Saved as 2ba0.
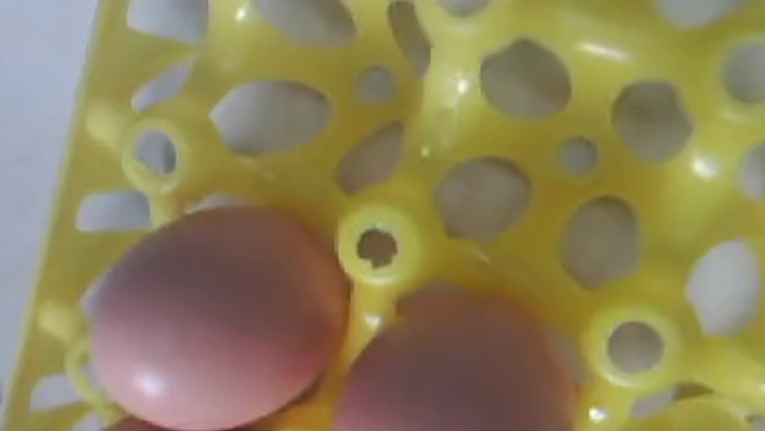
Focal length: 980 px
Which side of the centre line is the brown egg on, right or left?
left
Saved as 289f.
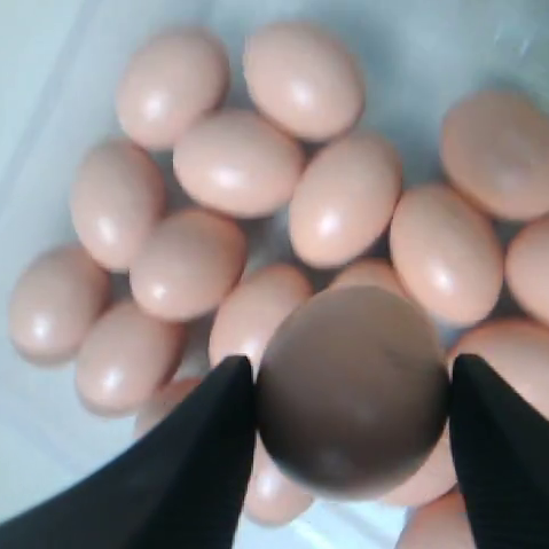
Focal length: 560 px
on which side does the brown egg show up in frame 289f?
left
